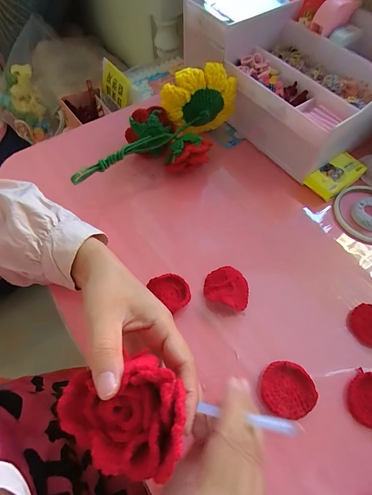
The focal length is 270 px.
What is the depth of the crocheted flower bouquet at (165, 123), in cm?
36.0
